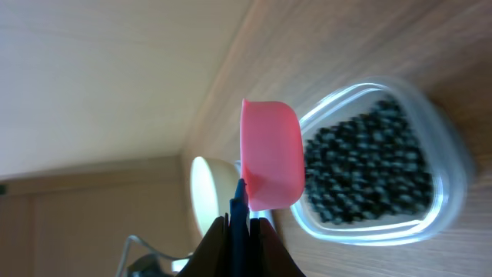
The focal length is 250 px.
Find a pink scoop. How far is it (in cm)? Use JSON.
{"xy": [272, 155], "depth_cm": 13.6}
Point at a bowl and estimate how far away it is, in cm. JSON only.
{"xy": [393, 230], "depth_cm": 16.9}
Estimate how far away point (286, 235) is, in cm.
42.1
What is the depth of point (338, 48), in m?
0.288
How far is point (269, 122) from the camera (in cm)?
14.1
